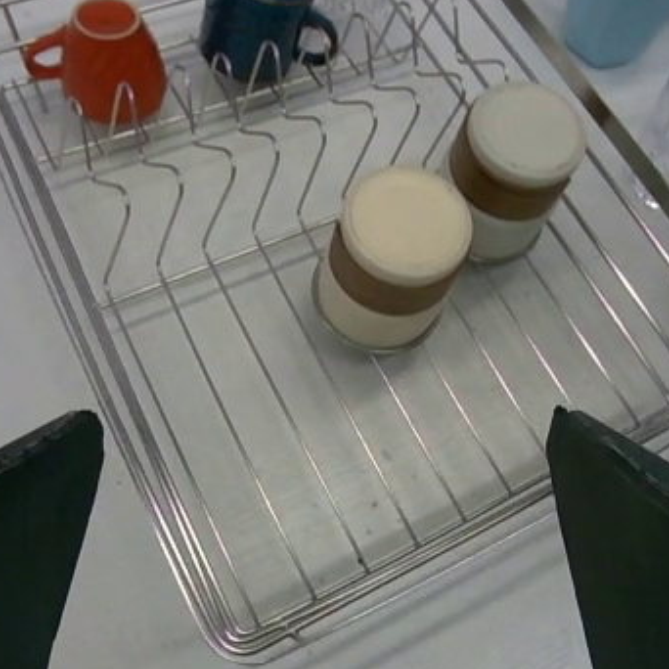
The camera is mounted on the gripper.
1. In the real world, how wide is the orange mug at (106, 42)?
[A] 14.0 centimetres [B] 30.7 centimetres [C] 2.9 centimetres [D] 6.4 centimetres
D
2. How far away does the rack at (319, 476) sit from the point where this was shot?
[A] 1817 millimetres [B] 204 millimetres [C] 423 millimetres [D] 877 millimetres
C
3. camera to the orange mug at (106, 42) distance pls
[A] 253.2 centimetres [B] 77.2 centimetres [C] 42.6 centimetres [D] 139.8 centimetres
C
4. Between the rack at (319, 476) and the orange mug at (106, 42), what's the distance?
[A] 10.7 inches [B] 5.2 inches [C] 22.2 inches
A
